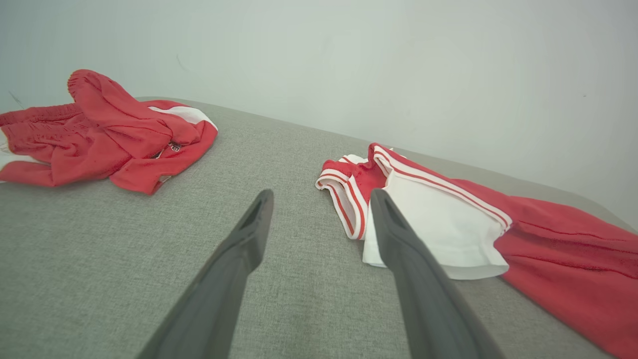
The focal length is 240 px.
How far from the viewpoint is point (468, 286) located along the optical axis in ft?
0.72

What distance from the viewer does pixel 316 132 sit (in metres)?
0.42

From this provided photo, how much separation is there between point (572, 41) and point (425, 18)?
34.5 centimetres

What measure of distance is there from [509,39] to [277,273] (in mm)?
675

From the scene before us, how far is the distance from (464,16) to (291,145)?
1.561 ft

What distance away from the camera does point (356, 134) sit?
0.63 m

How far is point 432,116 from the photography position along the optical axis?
0.60m

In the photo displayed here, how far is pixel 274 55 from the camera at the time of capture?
1.759 feet

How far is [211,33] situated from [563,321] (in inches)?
28.32

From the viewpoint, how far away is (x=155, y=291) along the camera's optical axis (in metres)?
0.16

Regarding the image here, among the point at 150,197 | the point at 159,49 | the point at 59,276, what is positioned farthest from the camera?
the point at 159,49

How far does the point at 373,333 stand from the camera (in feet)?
0.56

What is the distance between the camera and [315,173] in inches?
11.84

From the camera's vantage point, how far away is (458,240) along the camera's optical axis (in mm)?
221

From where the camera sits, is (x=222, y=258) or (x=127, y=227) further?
(x=127, y=227)

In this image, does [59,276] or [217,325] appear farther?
[59,276]

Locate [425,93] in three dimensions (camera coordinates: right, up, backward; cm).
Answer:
(25.0, 23.0, -57.5)

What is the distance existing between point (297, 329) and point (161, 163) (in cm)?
19.8

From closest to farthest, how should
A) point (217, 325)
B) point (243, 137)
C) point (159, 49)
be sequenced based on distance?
1. point (217, 325)
2. point (243, 137)
3. point (159, 49)

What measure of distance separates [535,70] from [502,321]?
0.62 metres

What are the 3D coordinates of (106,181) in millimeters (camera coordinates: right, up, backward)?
(-201, 8, -219)

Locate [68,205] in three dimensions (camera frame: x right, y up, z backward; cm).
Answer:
(-21.2, -1.3, -19.3)

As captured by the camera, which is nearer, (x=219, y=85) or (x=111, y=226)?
(x=111, y=226)
